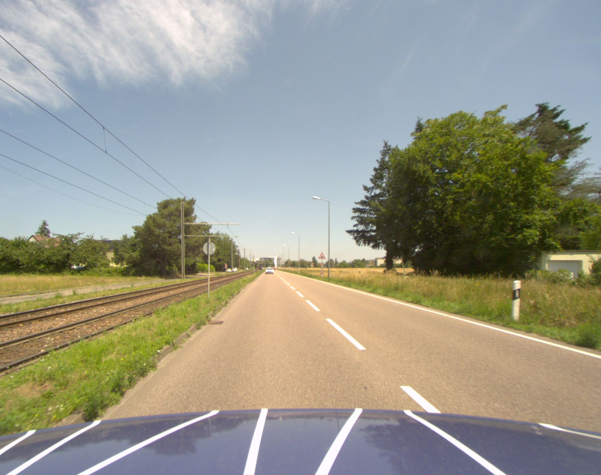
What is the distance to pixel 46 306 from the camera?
11320 millimetres

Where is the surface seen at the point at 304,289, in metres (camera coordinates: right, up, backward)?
(0.11, -3.66, -19.40)

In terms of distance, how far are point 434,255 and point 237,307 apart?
84.8ft

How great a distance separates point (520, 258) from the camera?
915 inches

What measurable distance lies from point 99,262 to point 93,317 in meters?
44.6

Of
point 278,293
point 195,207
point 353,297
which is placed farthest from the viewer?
point 195,207

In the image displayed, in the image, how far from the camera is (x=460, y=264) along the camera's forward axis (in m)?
30.1

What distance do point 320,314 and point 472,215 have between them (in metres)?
23.6

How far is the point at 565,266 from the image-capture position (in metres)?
23.6

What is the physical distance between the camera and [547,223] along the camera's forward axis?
74.2ft

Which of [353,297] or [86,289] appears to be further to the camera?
[86,289]

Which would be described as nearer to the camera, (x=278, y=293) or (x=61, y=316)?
(x=61, y=316)

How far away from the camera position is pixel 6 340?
6.28 metres

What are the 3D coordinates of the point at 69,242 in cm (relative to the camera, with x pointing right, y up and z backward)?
(-3984, -76, -4341)

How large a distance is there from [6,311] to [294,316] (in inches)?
466

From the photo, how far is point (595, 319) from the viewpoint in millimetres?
7025

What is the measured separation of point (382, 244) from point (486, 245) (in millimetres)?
18035

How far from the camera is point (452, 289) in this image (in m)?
11.9

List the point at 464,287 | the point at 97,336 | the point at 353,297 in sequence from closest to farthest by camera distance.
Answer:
the point at 97,336
the point at 464,287
the point at 353,297

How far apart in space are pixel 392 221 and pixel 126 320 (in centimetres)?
2778

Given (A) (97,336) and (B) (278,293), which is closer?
(A) (97,336)

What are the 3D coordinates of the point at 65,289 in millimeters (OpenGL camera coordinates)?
(-19968, -4288, -20903)

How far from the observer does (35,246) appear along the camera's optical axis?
45210mm
